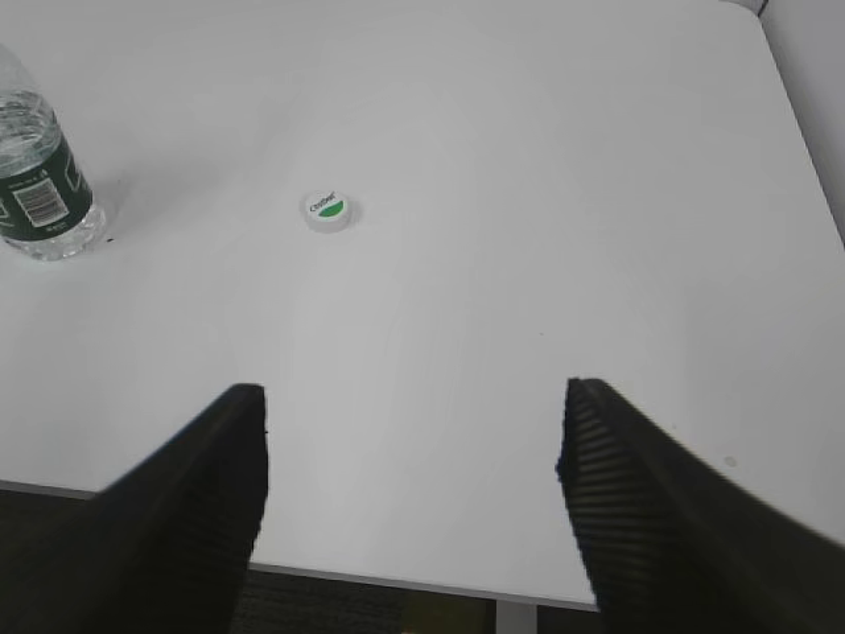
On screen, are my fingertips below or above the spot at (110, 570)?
The fingertips appear above the spot at (110, 570) in the 2D image.
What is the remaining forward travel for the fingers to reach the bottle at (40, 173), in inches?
10.3in along the approach axis.
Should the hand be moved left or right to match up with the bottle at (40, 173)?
It's left for the bottle at (40, 173).
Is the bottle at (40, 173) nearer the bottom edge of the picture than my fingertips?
No.
